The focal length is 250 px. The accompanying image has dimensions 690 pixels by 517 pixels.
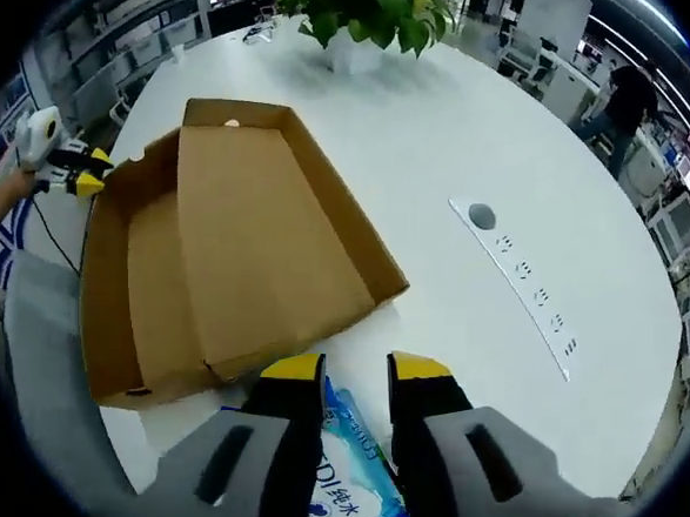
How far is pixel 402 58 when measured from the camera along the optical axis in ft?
1.69

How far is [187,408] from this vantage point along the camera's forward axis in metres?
0.18

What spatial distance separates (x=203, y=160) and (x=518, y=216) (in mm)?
403

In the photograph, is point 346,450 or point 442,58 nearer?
point 346,450

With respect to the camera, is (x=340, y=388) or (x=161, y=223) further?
(x=161, y=223)

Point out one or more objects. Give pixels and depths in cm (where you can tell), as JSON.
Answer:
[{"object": "plant", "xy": [366, 2]}, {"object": "blue wet-wipe pack", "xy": [347, 469]}, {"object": "table", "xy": [447, 145], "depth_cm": 33.7}, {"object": "shoe box", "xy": [230, 244], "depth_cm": 18.6}]

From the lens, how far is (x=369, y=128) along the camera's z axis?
0.35 metres

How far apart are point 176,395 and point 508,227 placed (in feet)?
1.38

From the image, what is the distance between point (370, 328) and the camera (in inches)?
8.84

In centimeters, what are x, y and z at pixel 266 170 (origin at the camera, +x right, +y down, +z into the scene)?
(-9.1, -9.9, 26.1)

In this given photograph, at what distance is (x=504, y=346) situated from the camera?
0.684ft

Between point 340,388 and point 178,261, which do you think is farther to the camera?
point 178,261

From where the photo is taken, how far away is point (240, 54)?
586 millimetres

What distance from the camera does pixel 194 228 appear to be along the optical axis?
0.18 m

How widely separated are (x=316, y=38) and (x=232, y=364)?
483 millimetres

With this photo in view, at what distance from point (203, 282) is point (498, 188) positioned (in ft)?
1.23

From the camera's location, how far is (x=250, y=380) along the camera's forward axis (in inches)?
7.99

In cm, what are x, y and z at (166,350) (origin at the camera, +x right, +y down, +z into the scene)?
(-19.6, 10.4, 20.6)
